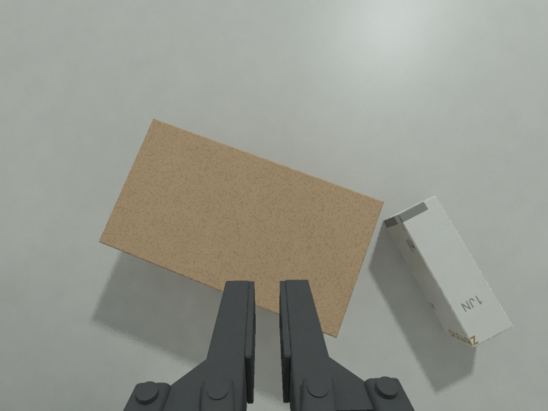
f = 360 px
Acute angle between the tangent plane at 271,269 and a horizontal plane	0°
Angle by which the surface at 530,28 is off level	0°
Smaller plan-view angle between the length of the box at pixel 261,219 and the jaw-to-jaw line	22°
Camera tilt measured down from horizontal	81°
